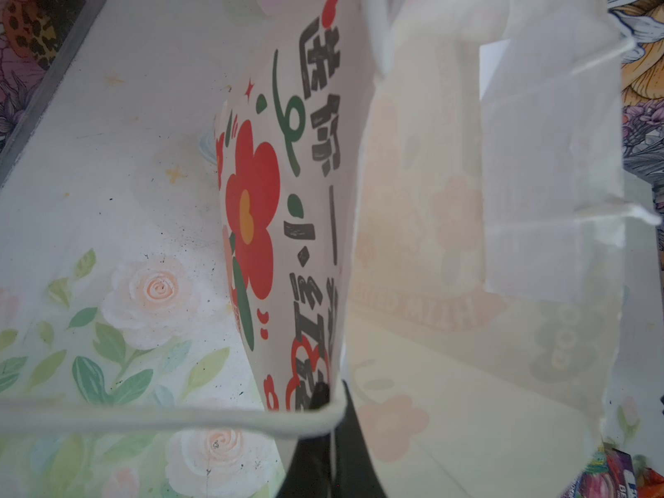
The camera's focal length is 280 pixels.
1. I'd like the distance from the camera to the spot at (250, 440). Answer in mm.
about 330 mm
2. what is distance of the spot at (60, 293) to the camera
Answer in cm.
about 30.2 cm
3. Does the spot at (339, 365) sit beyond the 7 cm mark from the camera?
yep
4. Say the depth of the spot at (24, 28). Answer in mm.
about 325 mm
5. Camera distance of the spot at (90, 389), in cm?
about 29.7 cm
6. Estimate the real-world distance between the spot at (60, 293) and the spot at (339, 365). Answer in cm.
about 36.3 cm
